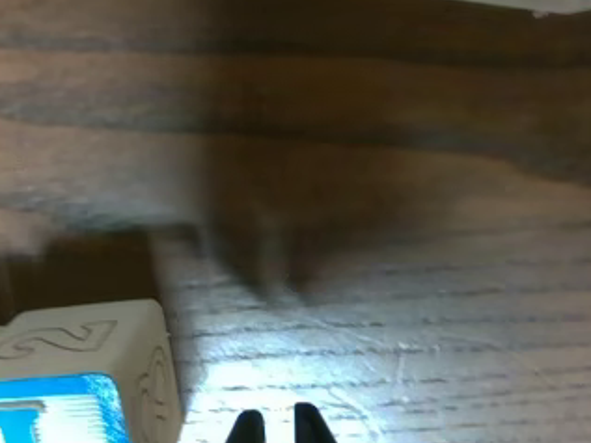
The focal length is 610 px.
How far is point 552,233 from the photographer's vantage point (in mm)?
113

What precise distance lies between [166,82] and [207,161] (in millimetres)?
16

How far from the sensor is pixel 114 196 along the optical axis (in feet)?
0.370

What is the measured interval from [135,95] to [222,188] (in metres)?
0.023

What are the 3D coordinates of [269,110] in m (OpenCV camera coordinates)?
(-0.005, -0.020, 0.108)

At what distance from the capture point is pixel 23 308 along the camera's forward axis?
0.389ft

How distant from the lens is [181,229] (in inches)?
4.49

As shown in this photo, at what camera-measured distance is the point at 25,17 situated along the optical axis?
105 millimetres

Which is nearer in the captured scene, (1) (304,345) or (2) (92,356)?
(2) (92,356)

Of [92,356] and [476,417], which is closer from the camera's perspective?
[92,356]

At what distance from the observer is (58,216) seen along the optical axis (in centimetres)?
11.4

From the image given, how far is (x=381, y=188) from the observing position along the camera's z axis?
0.111 metres

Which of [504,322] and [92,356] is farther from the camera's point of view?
[504,322]

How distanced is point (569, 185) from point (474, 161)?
1.8 cm

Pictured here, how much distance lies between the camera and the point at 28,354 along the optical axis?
0.099 m

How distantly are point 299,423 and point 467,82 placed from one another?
0.064m

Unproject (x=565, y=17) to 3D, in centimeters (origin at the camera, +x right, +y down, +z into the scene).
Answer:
(4.5, -3.4, 10.4)

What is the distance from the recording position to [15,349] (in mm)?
103

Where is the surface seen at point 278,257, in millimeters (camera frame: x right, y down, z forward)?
(-3, 7, 115)

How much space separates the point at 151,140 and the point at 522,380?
0.085m

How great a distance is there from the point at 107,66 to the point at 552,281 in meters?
0.091
